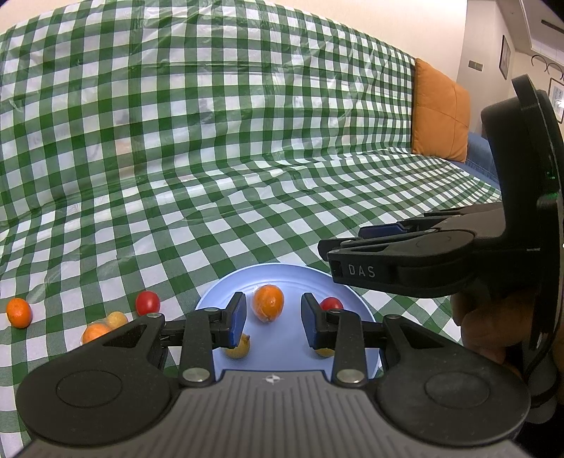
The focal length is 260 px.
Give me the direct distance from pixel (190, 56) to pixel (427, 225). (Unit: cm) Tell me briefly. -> Somewhere around 53.6 cm.
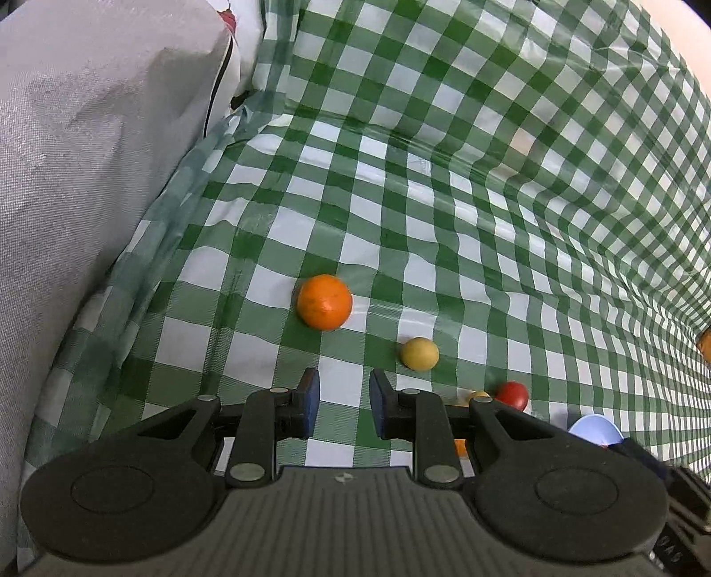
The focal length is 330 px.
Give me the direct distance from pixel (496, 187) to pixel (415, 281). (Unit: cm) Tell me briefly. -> Somewhere around 24.9 cm.
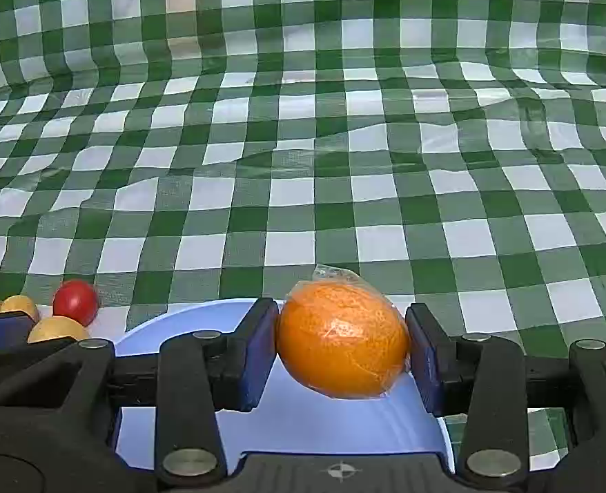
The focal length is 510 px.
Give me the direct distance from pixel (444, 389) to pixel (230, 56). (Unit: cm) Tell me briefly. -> Somewhere around 49.8 cm.
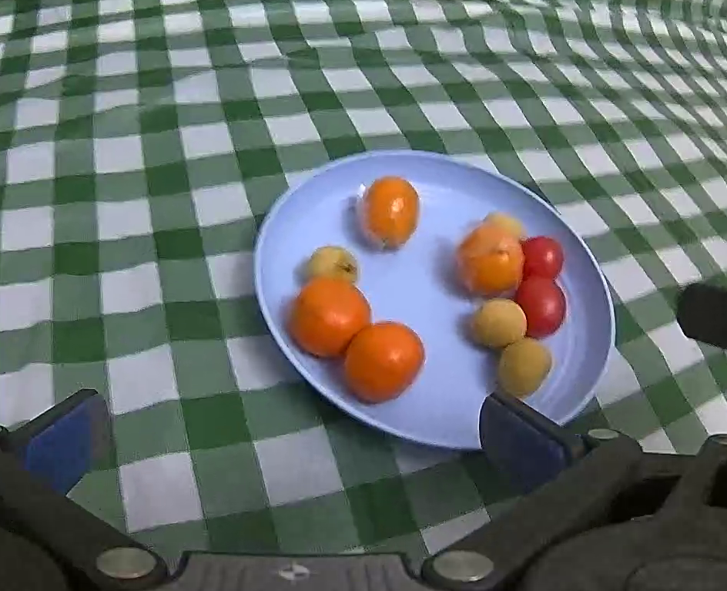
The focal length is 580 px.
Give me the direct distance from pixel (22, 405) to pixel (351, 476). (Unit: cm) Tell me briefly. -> Somewhere around 16.0 cm.
